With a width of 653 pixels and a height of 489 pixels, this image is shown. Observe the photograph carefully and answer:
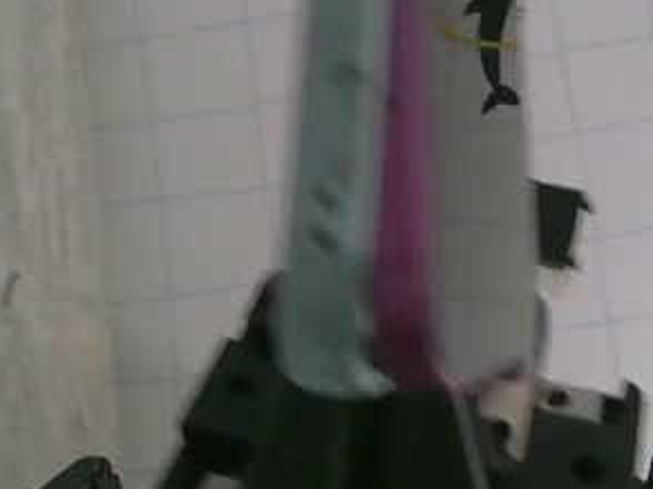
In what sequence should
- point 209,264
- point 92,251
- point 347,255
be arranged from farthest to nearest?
1. point 209,264
2. point 92,251
3. point 347,255

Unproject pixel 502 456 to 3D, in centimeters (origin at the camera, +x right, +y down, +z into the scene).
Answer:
(3.4, 4.1, 17.0)

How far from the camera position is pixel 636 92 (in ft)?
2.221

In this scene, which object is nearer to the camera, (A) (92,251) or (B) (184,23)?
(A) (92,251)

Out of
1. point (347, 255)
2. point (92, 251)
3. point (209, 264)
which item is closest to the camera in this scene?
point (347, 255)

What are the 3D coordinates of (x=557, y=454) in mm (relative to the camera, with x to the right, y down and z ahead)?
(50, 45, 190)

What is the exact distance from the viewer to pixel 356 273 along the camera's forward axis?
0.100 metres

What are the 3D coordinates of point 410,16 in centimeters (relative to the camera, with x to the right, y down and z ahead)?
(1.0, -2.8, 10.7)

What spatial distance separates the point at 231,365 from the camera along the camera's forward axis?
21.4 cm

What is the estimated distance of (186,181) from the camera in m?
0.722

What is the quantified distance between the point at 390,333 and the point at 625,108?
0.630 m

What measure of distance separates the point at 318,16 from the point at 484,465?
9.1cm

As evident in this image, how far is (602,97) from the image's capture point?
2.234 feet

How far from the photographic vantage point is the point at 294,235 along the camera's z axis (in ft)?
0.337

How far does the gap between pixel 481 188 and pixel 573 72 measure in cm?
61.7

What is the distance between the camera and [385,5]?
102mm

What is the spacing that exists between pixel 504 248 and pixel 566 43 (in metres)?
0.623

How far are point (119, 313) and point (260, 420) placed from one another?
0.539 metres

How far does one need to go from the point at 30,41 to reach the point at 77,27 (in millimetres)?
84

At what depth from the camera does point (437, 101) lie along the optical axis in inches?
4.22

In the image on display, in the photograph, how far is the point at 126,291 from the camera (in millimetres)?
721

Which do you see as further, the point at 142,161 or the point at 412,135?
the point at 142,161
